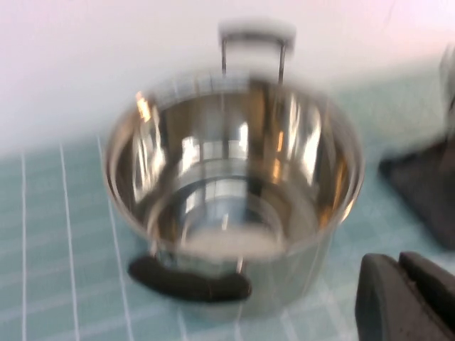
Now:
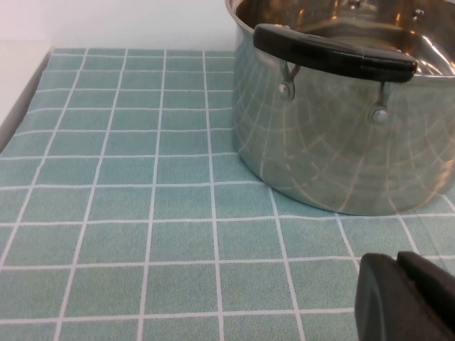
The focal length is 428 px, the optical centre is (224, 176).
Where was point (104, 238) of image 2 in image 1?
out of view
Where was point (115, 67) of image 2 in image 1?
[16, 184]
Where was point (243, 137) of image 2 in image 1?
hidden
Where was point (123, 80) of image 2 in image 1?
[27, 201]
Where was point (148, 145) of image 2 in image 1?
[63, 281]
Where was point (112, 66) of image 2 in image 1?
[13, 183]
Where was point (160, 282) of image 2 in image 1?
out of view
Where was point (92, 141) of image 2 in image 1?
[11, 289]
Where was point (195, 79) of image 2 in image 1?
[96, 183]
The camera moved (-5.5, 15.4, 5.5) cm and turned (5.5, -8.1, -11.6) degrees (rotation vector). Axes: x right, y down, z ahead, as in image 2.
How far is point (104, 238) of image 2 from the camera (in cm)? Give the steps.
Same point in image 1: out of view, so can't triangulate
Estimated depth: about 31.5 cm
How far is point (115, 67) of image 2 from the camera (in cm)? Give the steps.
Same point in image 1: (16, 184)
Lens distortion: small
Without the rotation = (16, 184) rotated by (-5.5, 8.1, 11.6) degrees = (84, 190)
Shift in y = 190 - 67 = 123 px
Pixels from centre = 190 - 176 = 14 px
Depth = (focal length * move down - pixels from centre * move ahead) / shift = (428 * 15.4 - 14 * 5.5) / 123 = (6591.2 - 77) / 123 = 6514.2 / 123 = 53.0 cm
